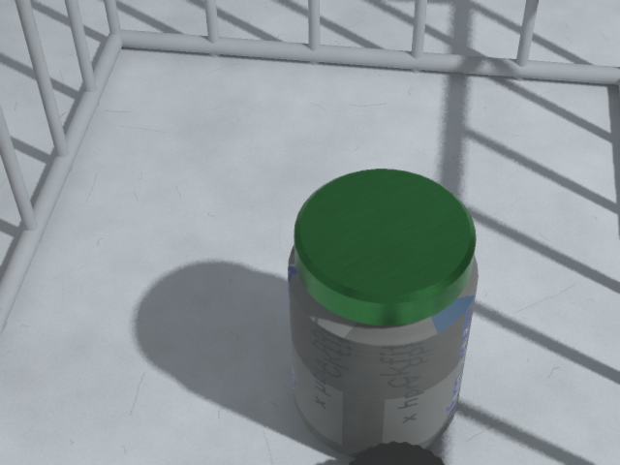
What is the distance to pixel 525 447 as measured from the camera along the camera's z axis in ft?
1.279

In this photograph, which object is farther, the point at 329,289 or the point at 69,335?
the point at 69,335

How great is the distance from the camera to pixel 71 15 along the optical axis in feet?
1.583

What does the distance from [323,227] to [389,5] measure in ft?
0.911

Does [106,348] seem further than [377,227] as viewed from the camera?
Yes

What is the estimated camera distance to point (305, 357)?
35.6 centimetres

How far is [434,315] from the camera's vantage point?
32.9 centimetres

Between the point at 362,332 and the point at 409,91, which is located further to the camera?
the point at 409,91

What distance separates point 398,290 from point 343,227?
3.1cm

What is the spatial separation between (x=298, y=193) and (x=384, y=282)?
0.553 ft

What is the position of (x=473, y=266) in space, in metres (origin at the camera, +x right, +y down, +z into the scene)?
(0.054, 0.011, 0.346)

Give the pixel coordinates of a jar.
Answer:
(380, 308)

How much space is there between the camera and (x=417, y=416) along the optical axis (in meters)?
0.362

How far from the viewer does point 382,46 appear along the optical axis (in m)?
0.554

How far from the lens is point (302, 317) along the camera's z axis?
0.340m

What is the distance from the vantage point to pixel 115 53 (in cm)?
54.1

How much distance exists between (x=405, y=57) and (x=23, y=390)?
0.254 m

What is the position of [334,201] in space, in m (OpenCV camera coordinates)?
(0.008, -0.010, 0.342)
